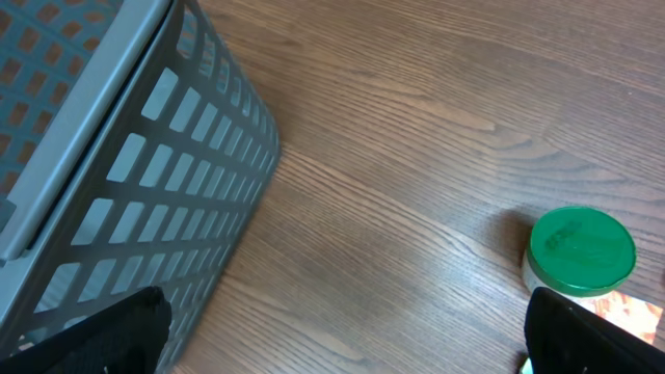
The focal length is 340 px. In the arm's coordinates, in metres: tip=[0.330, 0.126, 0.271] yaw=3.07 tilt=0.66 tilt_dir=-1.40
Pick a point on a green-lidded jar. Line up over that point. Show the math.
Green-lidded jar: at (580, 255)
Where the gripper would land: (379, 264)
Offset right in the picture ≈ 0.154 m
Offset up in the picture ≈ 0.013 m
Picture right, in the arm's axes = (cos(yaw), sin(yaw)) = (cos(3.07), sin(3.07)) = (-0.997, 0.072)
Picture up, in the arm's axes = (-sin(yaw), cos(yaw)) = (-0.072, -0.997)
Move = offset right × picture right + offset up × picture up = 0.154 × (-0.997, 0.072) + 0.013 × (-0.072, -0.997) = (-0.154, -0.002) m
Goal = tip + move = (0.330, 0.126) + (-0.154, -0.002) = (0.176, 0.124) m
Length of the move = √((-0.154)² + (-0.002)²) = 0.154 m
Lined up already (within 0.02 m)? 0.154 ≥ 0.02, so no
